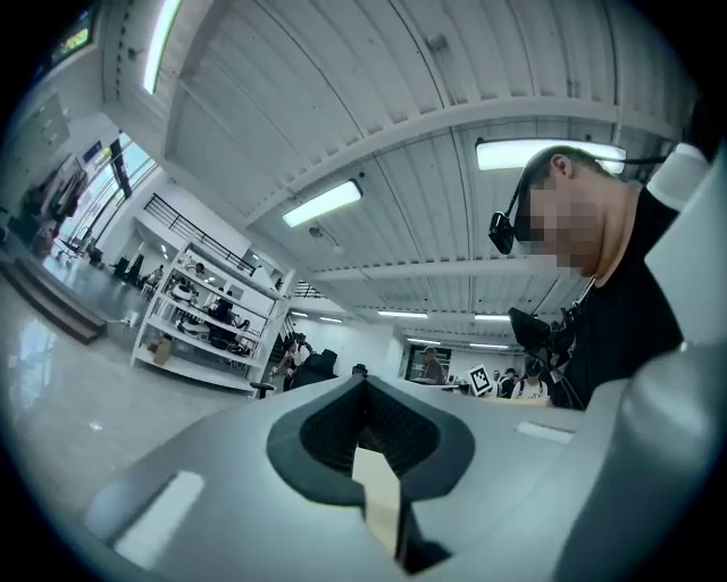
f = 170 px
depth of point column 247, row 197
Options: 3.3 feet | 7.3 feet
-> 7.3 feet
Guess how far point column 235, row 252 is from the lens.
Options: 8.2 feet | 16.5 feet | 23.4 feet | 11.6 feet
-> 23.4 feet
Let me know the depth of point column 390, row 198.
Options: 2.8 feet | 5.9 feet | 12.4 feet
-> 5.9 feet
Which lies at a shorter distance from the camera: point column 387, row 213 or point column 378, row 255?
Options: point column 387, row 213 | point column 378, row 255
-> point column 387, row 213
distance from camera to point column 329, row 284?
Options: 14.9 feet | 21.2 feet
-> 14.9 feet
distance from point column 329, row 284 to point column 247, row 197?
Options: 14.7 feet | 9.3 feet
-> 9.3 feet
